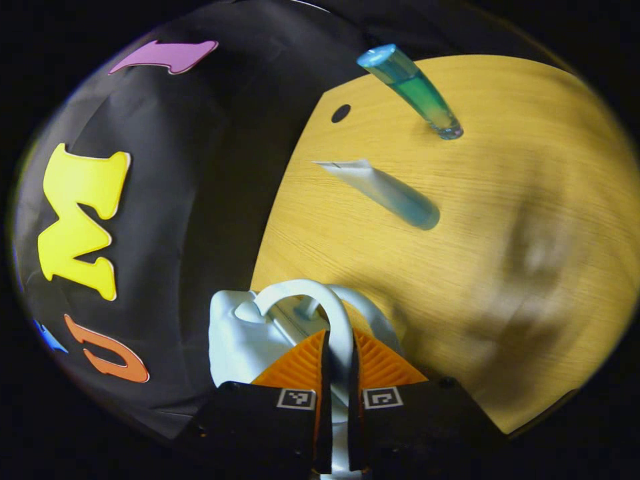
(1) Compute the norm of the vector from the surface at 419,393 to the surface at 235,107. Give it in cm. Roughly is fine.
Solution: 53 cm
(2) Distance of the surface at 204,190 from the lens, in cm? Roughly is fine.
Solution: 37 cm
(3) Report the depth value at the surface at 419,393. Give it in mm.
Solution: 58 mm
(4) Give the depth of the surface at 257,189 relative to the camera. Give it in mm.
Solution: 439 mm
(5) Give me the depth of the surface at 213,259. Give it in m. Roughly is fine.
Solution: 0.42 m
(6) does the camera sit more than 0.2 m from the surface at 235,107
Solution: yes
